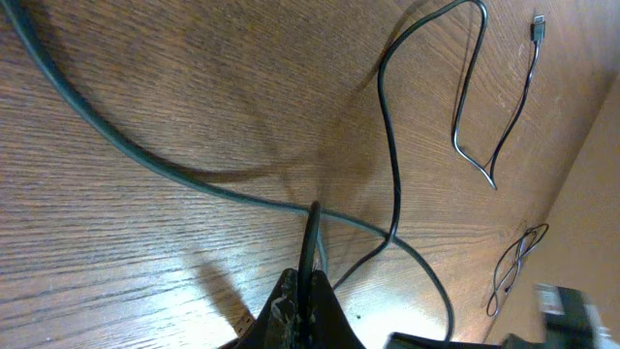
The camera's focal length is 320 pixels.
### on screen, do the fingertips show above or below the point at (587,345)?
Above.

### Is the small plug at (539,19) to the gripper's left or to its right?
Right.

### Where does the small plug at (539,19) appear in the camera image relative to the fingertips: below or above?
Above.

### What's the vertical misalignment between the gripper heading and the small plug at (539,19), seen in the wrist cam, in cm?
7.5 centimetres up.

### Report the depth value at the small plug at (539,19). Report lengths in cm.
Approx. 30.8 centimetres.

